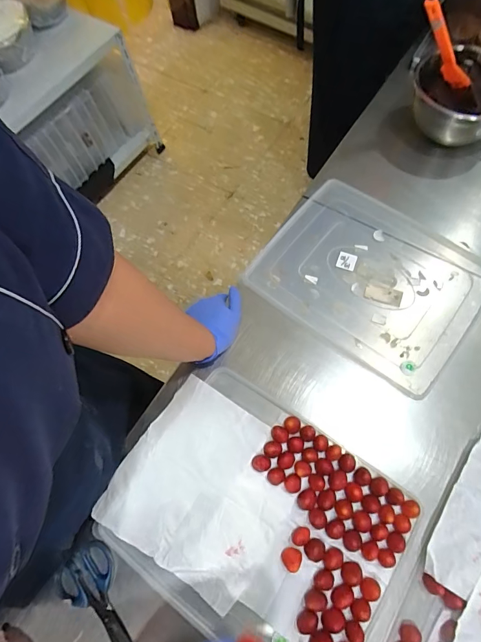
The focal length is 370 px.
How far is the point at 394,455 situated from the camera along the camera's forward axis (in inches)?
19.85

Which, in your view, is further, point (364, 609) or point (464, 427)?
point (464, 427)

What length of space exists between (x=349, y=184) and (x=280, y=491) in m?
0.55

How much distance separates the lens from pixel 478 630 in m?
0.39

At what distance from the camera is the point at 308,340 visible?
580 millimetres

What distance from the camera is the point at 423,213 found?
2.127 ft

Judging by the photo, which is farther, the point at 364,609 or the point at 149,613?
the point at 149,613

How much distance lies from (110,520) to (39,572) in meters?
0.12

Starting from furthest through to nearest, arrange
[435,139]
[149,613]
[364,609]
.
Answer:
[435,139] → [149,613] → [364,609]

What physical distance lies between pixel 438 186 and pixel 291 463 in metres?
0.58

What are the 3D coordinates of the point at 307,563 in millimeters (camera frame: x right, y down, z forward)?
(89, 315, 464)

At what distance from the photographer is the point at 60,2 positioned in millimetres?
1272

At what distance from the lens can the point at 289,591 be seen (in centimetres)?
45.2

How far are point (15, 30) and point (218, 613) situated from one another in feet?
5.21

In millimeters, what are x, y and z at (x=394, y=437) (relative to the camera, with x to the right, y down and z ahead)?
(227, 171, 514)

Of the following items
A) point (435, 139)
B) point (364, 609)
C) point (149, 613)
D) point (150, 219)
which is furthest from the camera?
point (150, 219)

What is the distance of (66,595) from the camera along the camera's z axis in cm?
47.9

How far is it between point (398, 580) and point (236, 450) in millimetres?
267

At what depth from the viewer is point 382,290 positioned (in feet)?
1.97

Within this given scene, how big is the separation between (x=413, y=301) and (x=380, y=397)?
17.3 centimetres

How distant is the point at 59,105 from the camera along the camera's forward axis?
140.3 centimetres

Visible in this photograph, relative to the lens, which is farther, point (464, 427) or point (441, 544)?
point (464, 427)

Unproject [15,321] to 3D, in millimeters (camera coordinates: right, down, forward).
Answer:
(-129, 1, 227)
